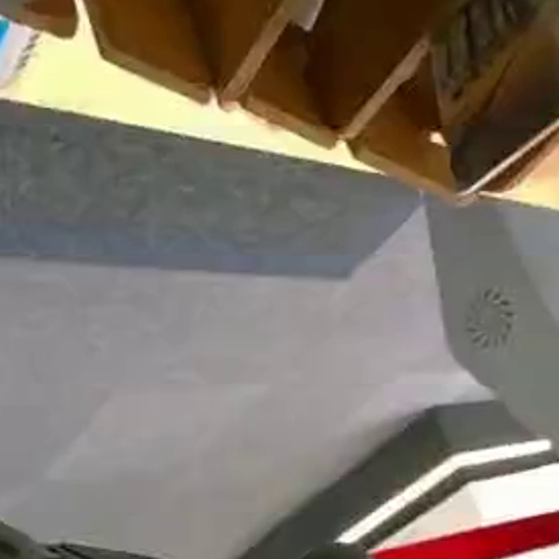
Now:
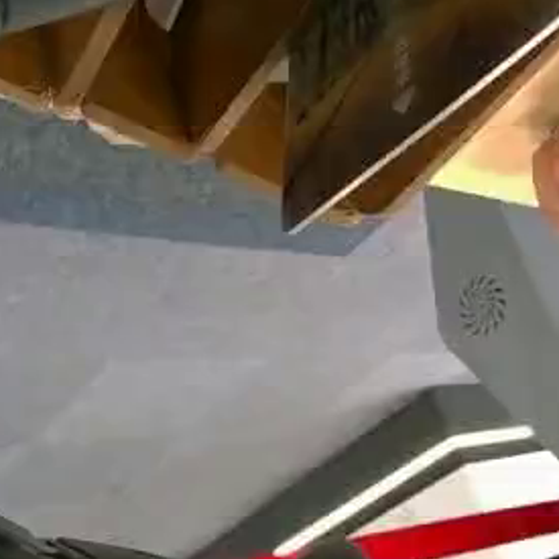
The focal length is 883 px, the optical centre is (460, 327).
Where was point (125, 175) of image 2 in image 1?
[127, 209]
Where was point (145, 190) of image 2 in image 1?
[149, 219]
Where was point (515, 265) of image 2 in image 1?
[520, 277]
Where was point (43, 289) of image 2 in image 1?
[49, 322]
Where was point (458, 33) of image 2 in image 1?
out of view
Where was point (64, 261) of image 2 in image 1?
[69, 293]
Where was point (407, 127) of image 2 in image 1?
out of view
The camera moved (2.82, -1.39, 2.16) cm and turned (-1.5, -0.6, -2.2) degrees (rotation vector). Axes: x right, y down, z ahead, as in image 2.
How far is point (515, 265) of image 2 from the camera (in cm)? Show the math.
Match in image 1: (520, 277)
Lens distortion: small
Without the rotation = (520, 277) rotated by (1.5, 0.6, 2.2) degrees = (532, 256)
Parallax in x = 532 − 515 = 17 px
Pixels from centre = 532 − 460 = 72 px
Depth = (focal length × move right − pixels from centre × move ahead) ÷ parallax = (883 × 2.82 − 72 × 2.16) ÷ 17 = (2490.06 − 155.52) ÷ 17 = 2334.54 ÷ 17 = 137.3 cm
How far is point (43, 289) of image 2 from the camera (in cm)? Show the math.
Match in image 1: (49, 322)
Lens distortion: small
Without the rotation = (49, 322) rotated by (1.5, 0.6, 2.2) degrees = (61, 283)
Parallax in x = 61 − 43 = 18 px
Pixels from centre = 61 − 460 = -399 px
Depth = (focal length × move right − pixels from centre × move ahead) ÷ parallax = (883 × 2.82 − (-399) × 2.16) ÷ 18 = (2490.06 − (-861.84)) ÷ 18 = 3351.9 ÷ 18 = 186.2 cm
